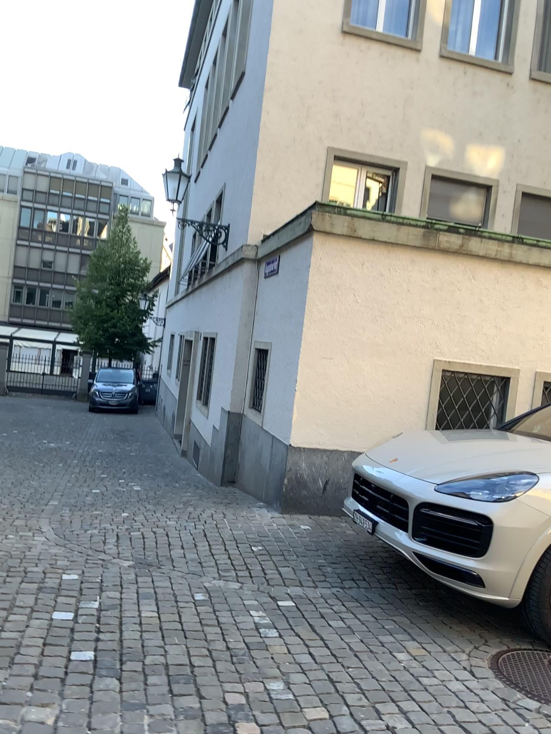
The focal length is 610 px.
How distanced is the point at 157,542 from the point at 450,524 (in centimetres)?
246

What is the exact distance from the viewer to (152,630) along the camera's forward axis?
3.31 metres

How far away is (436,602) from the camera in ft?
13.6

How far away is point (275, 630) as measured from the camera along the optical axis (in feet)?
11.4

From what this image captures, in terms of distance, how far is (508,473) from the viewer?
12.5 feet

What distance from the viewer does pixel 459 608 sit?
4.06 m

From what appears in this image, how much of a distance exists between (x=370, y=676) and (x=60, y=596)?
6.16ft

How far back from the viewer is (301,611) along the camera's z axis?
12.5 feet

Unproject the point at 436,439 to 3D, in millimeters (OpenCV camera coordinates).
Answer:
(1228, 606, 4637)

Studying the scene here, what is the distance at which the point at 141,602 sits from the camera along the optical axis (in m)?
3.69

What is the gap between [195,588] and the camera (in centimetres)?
403

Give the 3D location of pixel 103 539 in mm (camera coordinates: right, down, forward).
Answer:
(-1381, 1455, 4930)

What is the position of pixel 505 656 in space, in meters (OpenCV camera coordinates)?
(1.28, 1.65, 3.38)

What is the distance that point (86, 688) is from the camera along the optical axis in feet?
8.68
